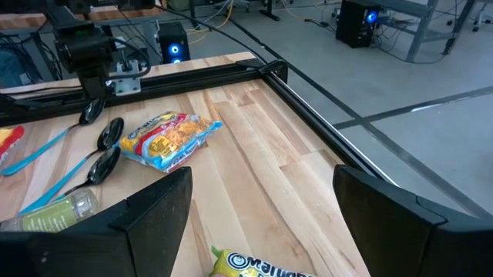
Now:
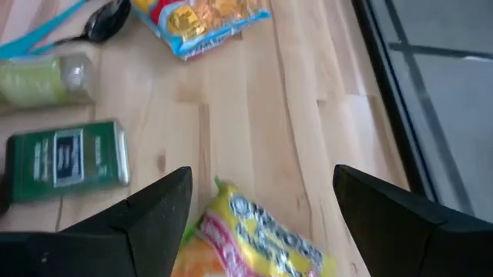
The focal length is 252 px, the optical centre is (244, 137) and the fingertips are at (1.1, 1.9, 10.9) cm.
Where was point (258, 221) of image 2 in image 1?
[257, 269]
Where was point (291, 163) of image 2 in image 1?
[276, 220]
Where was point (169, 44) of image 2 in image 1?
[153, 164]
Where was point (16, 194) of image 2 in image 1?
out of view
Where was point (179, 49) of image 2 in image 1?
[161, 164]
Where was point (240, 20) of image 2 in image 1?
[202, 133]
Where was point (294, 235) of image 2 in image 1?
[295, 273]
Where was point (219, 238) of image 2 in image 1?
out of view
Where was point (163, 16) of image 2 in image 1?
[145, 147]
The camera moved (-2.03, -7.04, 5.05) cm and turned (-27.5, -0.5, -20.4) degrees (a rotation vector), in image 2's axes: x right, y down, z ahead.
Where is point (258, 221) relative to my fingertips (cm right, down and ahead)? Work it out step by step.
Match in image 1: (257, 269)
Lens distortion: small
With the camera's turn undone = (257, 269) rotated by (27.5, 0.5, 20.4) degrees = (236, 137)
Shift in y = 137 - 221 = -84 px
Pixels from centre = 137 - 137 = 0 px
Depth = (focal length * move down - pixels from centre * move ahead) / shift = (252 * (-7.04) - 0 * 5.05) / (-84) = (-1774.08 - 0) / (-84) = -1774.08 / (-84) = 21.1 cm
Right of the camera = (x - centre x) * depth / focal length = (258 - 244) * 21.1 / 252 = 1.2 cm
Down from the camera = (y - centre y) * depth / focal length = (221 - 137) * 21.1 / 252 = 7.0 cm
From the fingertips = (right, down, depth) - fingertips = (1.2, 7.0, 21.1) - (1.1, 1.9, 10.9) = (0.1, 5.1, 10.2) cm
Would the fingertips close on that exact spot? no
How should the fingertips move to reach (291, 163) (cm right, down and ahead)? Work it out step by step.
Match in image 1: (276, 220)
Lens distortion: small
With the camera's turn undone = (276, 220) rotated by (27.5, 0.5, 20.4) degrees = (268, 104)
Shift in y = 104 - 163 = -59 px
Pixels from centre = 104 - 137 = -33 px
Depth = (focal length * move down - pixels from centre * move ahead) / shift = (252 * (-7.04) - (-33) * 5.05) / (-59) = (-1774.08 - (-166.65)) / (-59) = -1607.43 / (-59) = 27.2 cm
Right of the camera = (x - centre x) * depth / focal length = (291 - 244) * 27.2 / 252 = 5.1 cm
Down from the camera = (y - centre y) * depth / focal length = (163 - 137) * 27.2 / 252 = 2.8 cm
From the fingertips = (right, down, depth) - fingertips = (5.1, 2.8, 27.2) - (1.1, 1.9, 10.9) = (4.0, 0.9, 16.3) cm
Would the fingertips close on that exact spot? no
